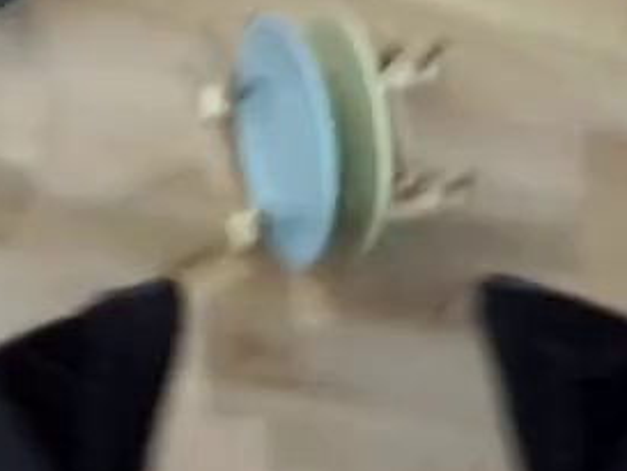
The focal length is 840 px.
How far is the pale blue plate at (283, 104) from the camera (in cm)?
36.1
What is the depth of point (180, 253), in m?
0.428
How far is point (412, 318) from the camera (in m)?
0.449
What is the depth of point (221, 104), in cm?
41.8
